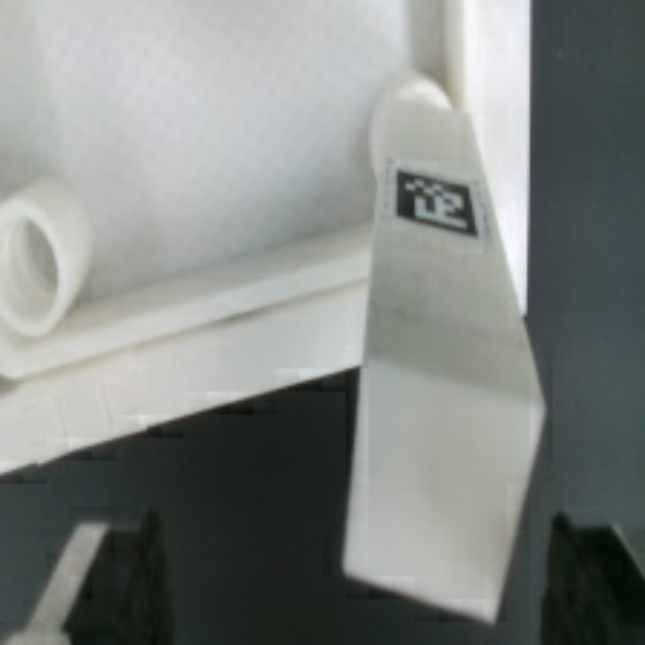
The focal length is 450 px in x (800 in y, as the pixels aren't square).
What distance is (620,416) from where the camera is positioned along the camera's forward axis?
25.5 cm

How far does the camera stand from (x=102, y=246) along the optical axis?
213mm

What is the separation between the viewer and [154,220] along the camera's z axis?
212 millimetres

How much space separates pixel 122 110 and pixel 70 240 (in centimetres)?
3.8

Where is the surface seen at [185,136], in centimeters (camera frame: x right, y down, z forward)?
(-6.4, -4.6, 20.5)

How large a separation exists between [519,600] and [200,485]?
193 mm

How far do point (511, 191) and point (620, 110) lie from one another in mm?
74

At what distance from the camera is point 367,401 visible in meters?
0.08

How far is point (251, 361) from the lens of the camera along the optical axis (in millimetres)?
201

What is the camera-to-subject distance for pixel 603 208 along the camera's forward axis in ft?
0.75

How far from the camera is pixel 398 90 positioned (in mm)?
188

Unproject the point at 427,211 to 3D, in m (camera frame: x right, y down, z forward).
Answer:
(0.026, -0.015, 0.117)

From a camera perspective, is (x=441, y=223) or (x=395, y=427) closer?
(x=395, y=427)

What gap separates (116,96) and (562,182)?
211 mm

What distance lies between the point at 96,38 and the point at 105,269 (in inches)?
2.28

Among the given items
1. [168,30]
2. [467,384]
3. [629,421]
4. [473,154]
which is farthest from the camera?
[629,421]

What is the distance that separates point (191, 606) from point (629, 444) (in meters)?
0.26

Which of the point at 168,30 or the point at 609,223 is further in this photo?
the point at 609,223

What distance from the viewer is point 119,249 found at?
213mm

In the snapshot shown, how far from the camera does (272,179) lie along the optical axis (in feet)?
0.69

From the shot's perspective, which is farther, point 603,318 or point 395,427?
point 603,318

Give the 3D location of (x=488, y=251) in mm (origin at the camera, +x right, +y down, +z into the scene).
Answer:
(38, -9, 107)

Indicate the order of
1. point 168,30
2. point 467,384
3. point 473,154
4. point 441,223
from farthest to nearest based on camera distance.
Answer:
point 168,30 → point 473,154 → point 441,223 → point 467,384
